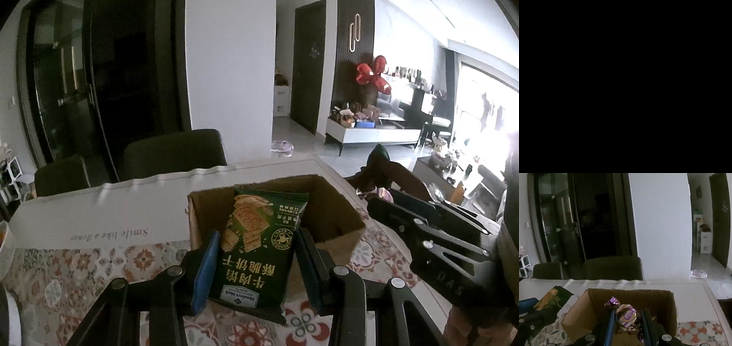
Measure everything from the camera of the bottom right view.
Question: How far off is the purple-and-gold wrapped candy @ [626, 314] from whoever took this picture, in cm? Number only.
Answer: 10.6

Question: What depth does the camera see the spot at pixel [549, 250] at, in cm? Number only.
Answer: 184.9

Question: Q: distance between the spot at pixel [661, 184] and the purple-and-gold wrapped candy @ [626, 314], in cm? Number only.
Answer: 135.5

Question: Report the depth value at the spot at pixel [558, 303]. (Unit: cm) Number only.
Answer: 13.9

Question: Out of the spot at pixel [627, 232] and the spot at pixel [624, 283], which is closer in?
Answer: spot at pixel [624, 283]

